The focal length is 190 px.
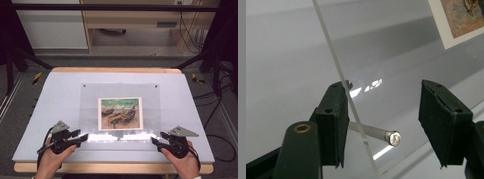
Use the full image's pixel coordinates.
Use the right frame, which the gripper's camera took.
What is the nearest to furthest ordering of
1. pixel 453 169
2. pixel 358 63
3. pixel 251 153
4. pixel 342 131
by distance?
pixel 342 131
pixel 251 153
pixel 453 169
pixel 358 63

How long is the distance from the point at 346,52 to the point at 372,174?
11.6cm

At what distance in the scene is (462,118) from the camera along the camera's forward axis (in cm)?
6.9

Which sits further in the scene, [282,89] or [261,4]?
[261,4]

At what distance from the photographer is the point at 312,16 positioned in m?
0.216

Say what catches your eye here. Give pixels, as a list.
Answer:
- small silver metal standoff pin [392, 138]

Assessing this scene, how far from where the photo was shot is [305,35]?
7.78 inches

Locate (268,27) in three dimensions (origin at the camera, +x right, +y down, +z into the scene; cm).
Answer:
(-9.9, -6.4, 19.0)

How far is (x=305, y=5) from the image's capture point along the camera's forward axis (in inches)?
8.82

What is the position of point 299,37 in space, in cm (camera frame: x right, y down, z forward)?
(-6.8, -5.3, 19.3)

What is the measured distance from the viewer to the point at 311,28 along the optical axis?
206 mm

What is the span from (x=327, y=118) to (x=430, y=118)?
0.156 feet

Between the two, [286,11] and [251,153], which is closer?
[251,153]

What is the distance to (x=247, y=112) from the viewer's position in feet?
0.458

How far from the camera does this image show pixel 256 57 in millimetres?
167

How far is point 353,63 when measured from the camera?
189 millimetres

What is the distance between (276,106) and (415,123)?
0.121m

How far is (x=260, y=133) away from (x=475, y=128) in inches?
5.27
